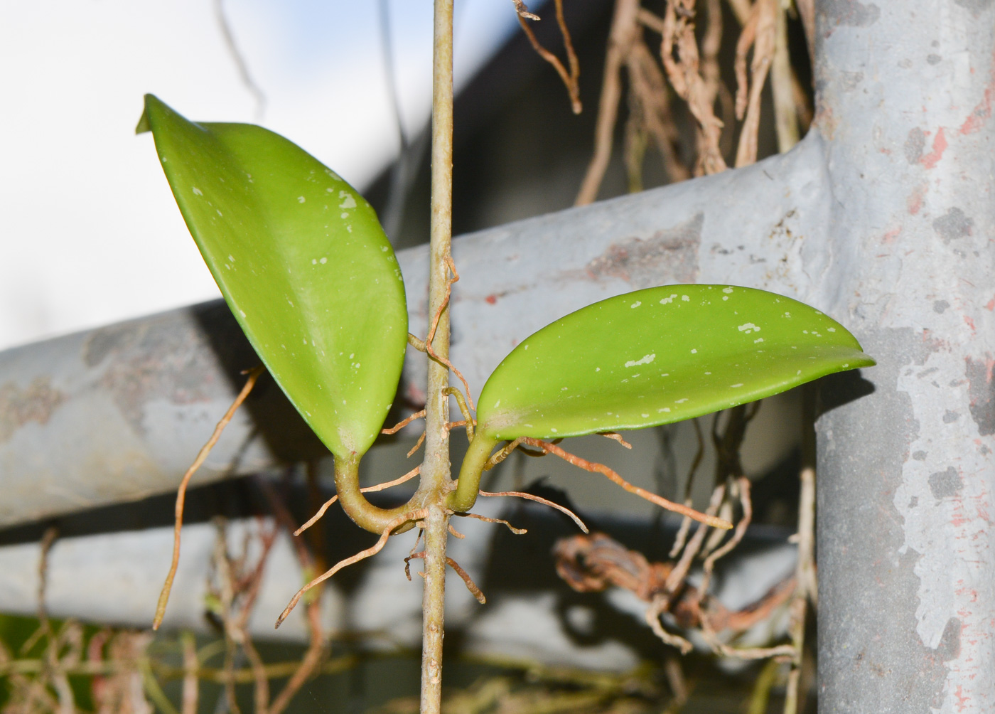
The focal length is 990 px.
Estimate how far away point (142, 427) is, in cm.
31.0
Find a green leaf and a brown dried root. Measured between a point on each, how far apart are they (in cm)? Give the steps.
Green leaf: at (659, 360), depth ~ 20.3 cm
Brown dried root: at (186, 481), depth ~ 23.5 cm
Difference in the image plane ~ 11.1 cm
Depth difference = 23.5 - 20.3 = 3.2 cm
Total distance = sqrt(difference in the image plane**2 + depth difference**2) = sqrt(11.1**2 + 3.2**2) = 11.6 cm
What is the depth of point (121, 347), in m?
0.321
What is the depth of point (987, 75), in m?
0.237
